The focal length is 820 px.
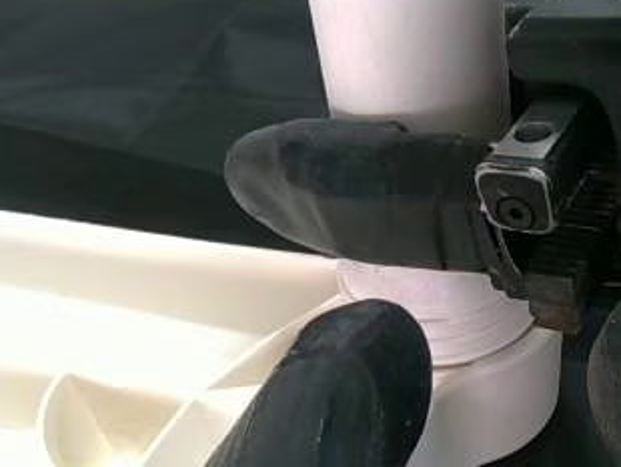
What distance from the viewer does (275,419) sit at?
71 millimetres

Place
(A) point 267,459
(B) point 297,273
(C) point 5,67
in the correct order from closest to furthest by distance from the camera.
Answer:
(A) point 267,459 < (B) point 297,273 < (C) point 5,67

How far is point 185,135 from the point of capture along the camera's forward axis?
1.130ft

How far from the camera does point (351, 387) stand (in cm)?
7.8

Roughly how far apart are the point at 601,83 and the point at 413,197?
1.42 inches

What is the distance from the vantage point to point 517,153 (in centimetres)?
12.2

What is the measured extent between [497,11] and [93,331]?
5.70 inches

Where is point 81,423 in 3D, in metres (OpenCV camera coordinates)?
(-0.058, 0.049, 0.217)

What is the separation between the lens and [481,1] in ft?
0.476

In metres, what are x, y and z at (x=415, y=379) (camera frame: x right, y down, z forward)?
(0.013, 0.018, 0.097)

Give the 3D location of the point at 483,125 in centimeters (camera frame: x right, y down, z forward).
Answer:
(3.3, -2.0, 15.3)

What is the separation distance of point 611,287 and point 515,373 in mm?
49

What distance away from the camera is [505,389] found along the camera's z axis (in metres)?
0.183

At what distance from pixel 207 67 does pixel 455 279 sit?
245 mm

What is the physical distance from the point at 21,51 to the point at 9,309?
8.22 inches

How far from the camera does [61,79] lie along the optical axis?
397 mm

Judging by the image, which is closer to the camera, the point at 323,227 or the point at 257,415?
the point at 257,415

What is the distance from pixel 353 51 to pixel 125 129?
22.2 cm

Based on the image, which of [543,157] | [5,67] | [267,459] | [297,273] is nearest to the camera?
[267,459]

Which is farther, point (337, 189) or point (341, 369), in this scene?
point (337, 189)

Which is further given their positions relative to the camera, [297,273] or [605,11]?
[297,273]

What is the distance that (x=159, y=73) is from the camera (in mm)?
383

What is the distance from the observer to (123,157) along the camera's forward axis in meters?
0.346
